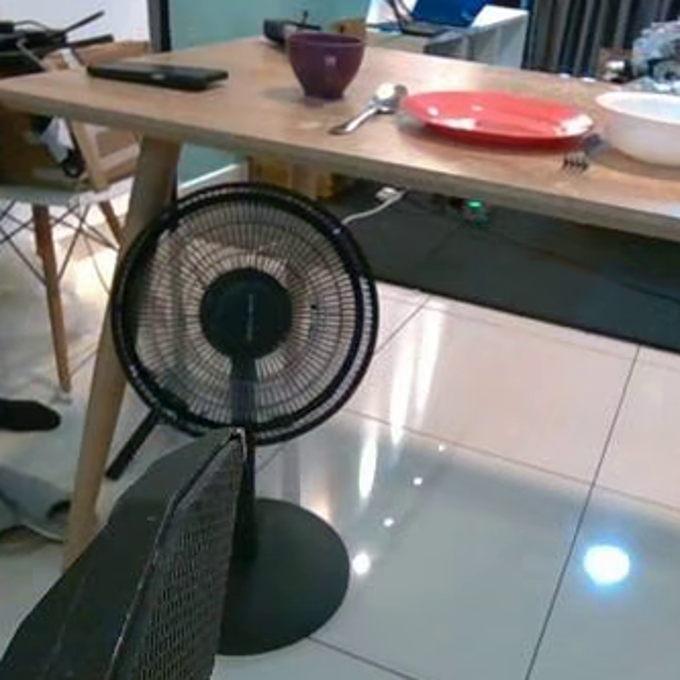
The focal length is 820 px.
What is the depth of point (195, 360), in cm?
101.8
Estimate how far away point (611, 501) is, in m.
1.41
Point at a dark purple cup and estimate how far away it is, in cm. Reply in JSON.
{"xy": [325, 62], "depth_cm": 92.6}
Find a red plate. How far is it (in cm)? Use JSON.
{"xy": [470, 115], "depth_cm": 87.5}
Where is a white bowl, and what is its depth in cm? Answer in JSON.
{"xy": [662, 129], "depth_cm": 81.0}
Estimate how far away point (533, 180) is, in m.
0.76
